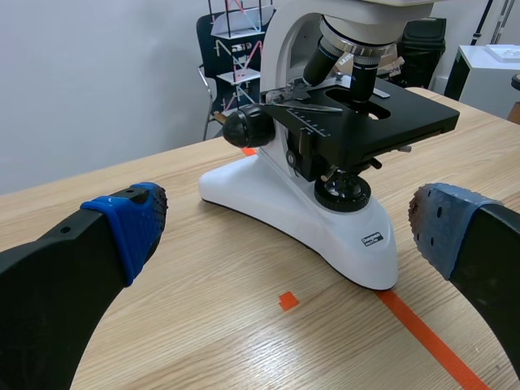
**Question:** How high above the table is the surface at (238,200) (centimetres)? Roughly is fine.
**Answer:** 4

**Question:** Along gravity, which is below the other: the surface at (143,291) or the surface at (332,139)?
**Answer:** surface at (143,291)

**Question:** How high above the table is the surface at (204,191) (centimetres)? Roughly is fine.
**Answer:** 3

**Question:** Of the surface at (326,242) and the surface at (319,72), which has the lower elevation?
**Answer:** surface at (326,242)

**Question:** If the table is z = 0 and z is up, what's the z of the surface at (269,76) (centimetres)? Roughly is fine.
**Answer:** 19

